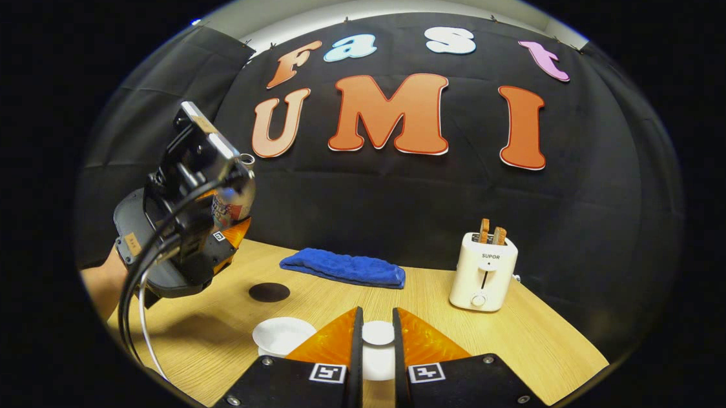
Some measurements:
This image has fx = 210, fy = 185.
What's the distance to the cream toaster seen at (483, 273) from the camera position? 31 cm
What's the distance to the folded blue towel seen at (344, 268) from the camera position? 54 cm
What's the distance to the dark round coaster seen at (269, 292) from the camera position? 39 cm
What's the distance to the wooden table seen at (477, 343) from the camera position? 22 cm
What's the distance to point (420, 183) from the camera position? 56 cm
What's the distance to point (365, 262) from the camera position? 59 cm
